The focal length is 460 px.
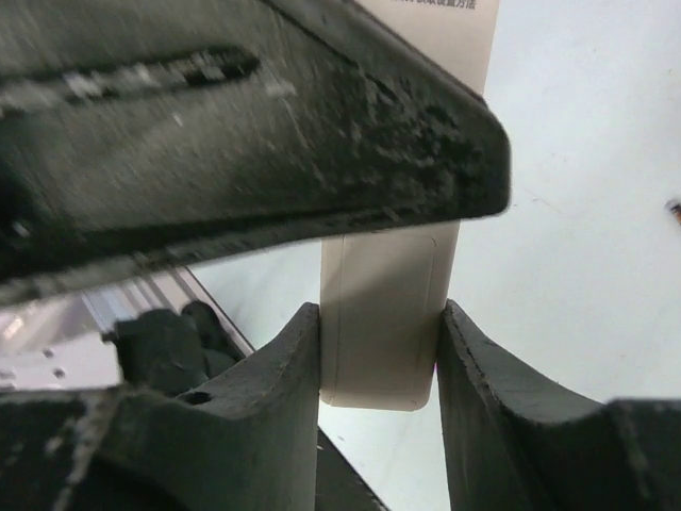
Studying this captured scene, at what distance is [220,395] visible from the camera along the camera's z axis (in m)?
0.07

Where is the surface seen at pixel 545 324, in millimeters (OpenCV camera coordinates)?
(185, 62, 397)

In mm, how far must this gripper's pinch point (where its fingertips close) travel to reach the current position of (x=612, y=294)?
326

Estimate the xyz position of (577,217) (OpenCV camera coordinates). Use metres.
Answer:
(0.225, -0.036, 0.415)

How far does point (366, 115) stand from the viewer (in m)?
0.06

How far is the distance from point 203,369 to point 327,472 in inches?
5.93

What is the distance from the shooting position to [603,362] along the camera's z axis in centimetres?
36.9

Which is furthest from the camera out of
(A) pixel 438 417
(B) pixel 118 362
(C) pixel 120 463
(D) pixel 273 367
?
(A) pixel 438 417

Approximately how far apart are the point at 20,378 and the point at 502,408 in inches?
14.57

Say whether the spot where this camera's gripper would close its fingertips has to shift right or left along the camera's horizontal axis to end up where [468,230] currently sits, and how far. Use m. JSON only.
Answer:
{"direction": "right", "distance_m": 0.116}

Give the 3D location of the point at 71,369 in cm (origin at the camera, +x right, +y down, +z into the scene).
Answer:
(-19.5, 8.4, 35.1)

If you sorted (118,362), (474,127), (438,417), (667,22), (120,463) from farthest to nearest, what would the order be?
1. (667,22)
2. (438,417)
3. (118,362)
4. (474,127)
5. (120,463)

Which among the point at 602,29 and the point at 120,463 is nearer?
the point at 120,463

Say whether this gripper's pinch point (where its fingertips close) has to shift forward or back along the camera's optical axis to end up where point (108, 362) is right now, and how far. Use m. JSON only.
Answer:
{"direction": "forward", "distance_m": 0.215}

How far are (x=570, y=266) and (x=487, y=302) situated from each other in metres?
0.08

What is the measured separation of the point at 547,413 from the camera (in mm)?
59

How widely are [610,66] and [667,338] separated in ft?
0.93

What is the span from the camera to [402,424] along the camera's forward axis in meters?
0.42

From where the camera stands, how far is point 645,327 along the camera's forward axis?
365mm

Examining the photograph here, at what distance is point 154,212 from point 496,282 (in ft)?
1.32

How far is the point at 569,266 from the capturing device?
1.325 feet

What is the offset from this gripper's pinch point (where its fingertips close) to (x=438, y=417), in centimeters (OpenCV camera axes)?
(7.6, 13.0, 25.9)

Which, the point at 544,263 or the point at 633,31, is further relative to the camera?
the point at 633,31

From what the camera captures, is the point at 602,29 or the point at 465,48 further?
the point at 602,29

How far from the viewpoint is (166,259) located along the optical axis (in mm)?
66

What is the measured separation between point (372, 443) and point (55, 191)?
0.41 meters

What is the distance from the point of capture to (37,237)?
66mm
